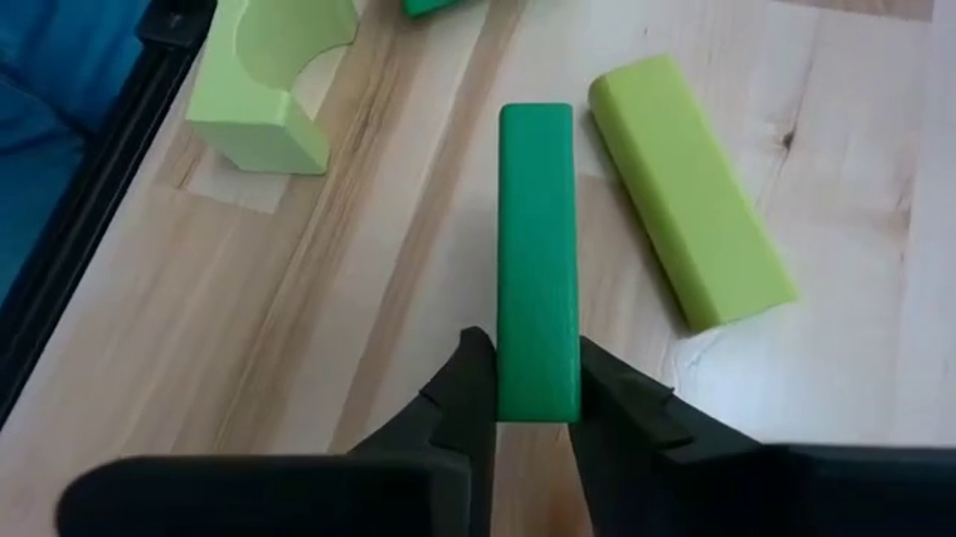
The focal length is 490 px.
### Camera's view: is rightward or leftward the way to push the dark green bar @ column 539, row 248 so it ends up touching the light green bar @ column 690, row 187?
Rightward.

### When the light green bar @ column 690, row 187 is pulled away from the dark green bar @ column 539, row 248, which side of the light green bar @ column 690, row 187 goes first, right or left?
Right.

